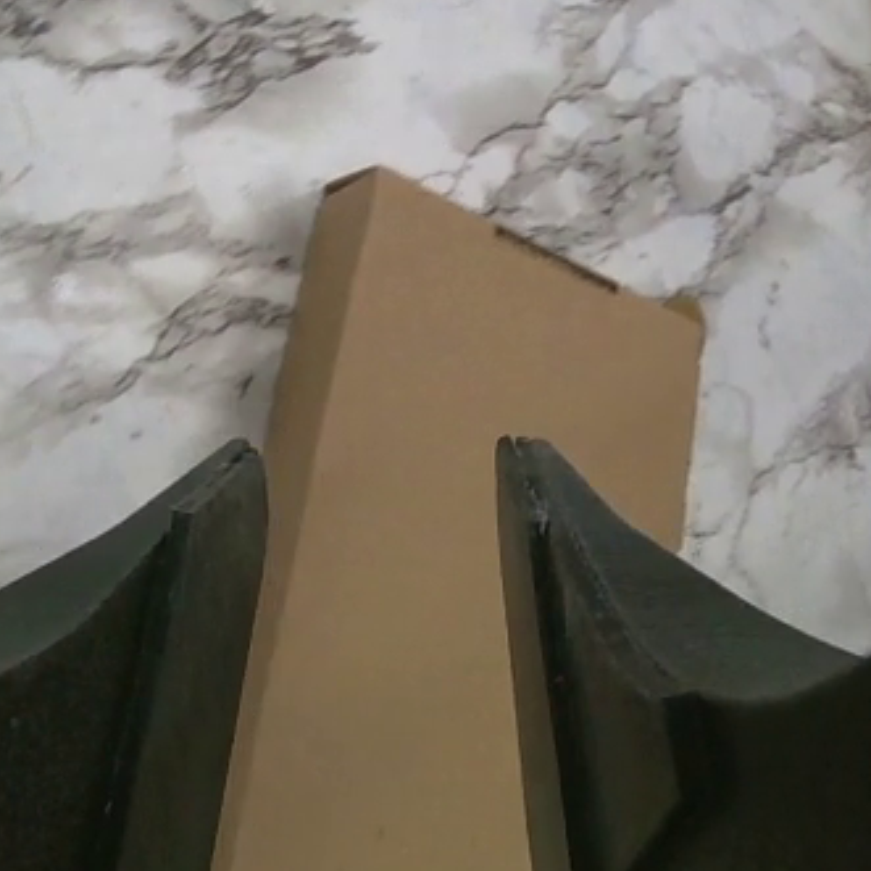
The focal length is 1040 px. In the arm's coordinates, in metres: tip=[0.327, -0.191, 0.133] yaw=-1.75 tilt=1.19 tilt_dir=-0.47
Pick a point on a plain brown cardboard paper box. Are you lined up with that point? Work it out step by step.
Plain brown cardboard paper box: pixel (440, 338)
Spot straight below the gripper: (98, 503)
Error right in the picture ≈ 0.076 m
Error up in the picture ≈ 0.044 m
Picture right, in the arm's axes = (cos(yaw), sin(yaw)) = (cos(-1.75), sin(-1.75)) = (-0.178, -0.984)
Picture up, in the arm's axes = (-sin(yaw), cos(yaw)) = (0.984, -0.178)
Move = error right × picture right + error up × picture up = 0.076 × (-0.178, -0.984) + 0.044 × (0.984, -0.178) = (0.030, -0.083) m
Goal = tip + move = (0.327, -0.191) + (0.030, -0.083) = (0.357, -0.274) m
Distance to move = √(0.030² + (-0.083)²) = 0.088 m
Lined up (within 0.02 m)? 0.088 ≥ 0.02, so no
